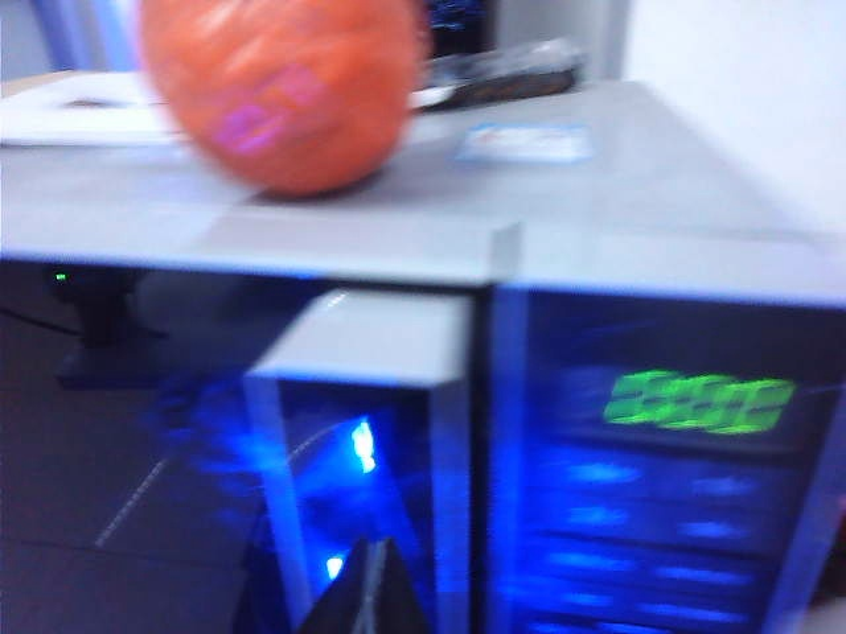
Holding the camera still, in which sideways direction must the green display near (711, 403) be moved to be centred in the image?
(A) right
(B) left
(B)
Would the fingertips go beyond being level with the green display if the gripper moved 2.2 cm the way it points?
(A) Yes
(B) No
(B)
In the image, is the green display up or down from the small round orange-red dimpled orange near (288, 89)?
(A) up
(B) down
(B)
Based on the image, should the gripper go right or left to line up with the small round orange-red dimpled orange near (288, 89)?
(A) left
(B) right
(A)
